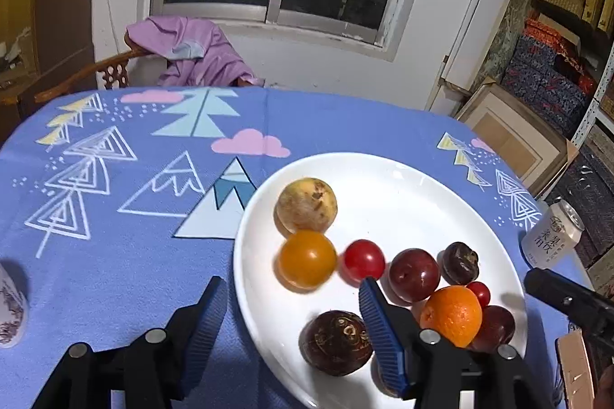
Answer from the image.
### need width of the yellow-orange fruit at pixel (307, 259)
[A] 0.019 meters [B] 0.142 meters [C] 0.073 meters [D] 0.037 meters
D

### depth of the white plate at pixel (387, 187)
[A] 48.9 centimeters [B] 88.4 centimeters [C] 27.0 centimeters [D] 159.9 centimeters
C

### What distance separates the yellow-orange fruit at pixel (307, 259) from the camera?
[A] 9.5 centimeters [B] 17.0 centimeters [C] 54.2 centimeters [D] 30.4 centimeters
B

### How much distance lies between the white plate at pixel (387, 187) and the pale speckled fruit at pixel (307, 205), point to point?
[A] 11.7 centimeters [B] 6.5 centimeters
A

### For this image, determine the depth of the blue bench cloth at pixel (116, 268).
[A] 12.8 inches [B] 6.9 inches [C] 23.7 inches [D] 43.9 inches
B

